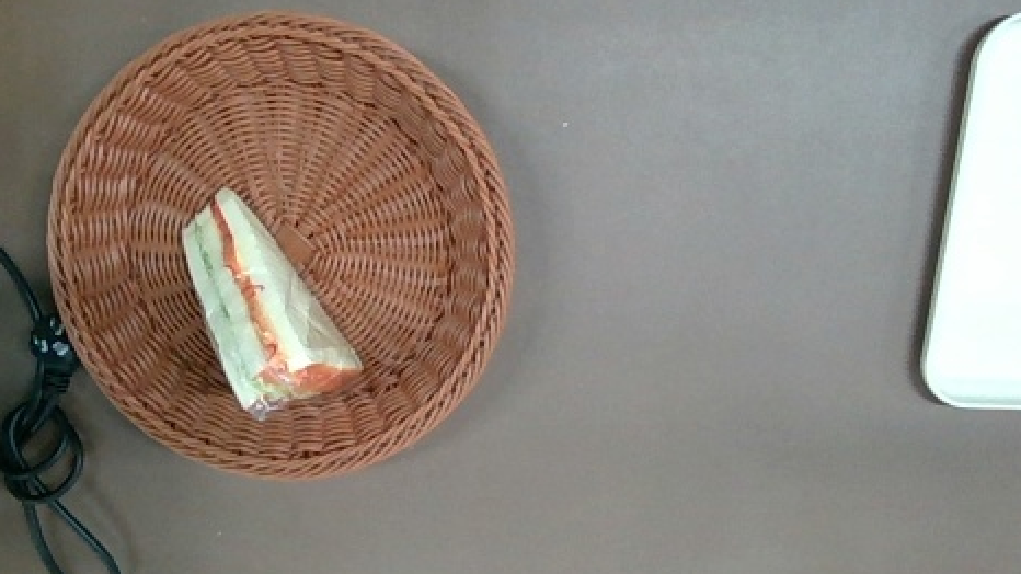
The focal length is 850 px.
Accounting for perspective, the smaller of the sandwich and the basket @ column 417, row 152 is the sandwich.
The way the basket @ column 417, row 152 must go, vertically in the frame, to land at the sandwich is down.
